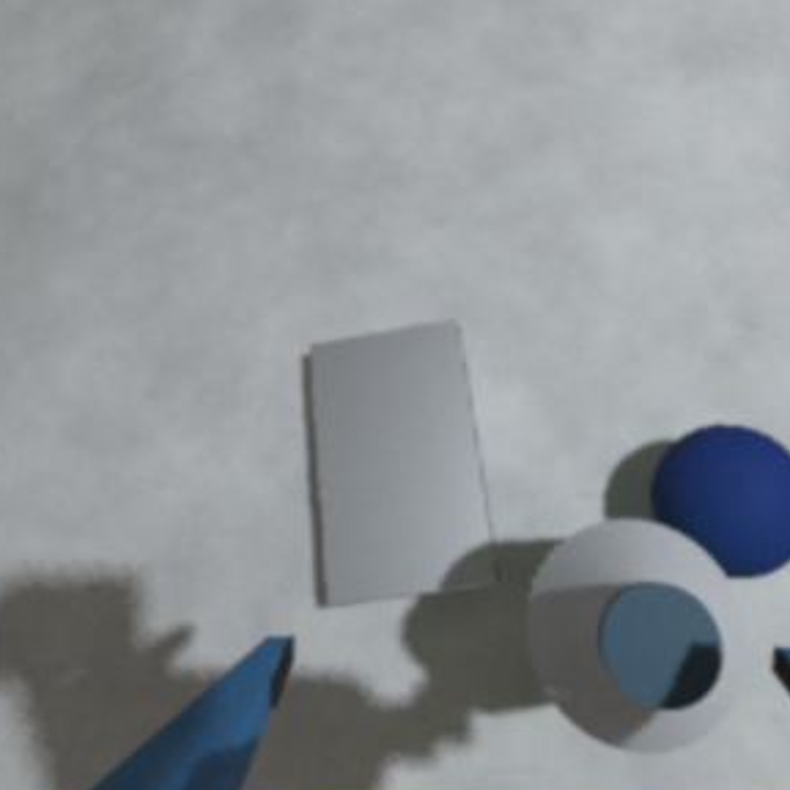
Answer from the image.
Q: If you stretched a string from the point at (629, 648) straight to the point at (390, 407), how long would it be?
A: 19 cm
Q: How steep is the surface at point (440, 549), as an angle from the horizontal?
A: 0°
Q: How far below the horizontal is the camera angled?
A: 71°
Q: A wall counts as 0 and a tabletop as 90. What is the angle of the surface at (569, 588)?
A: 35°
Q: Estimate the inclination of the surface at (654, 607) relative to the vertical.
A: 90°
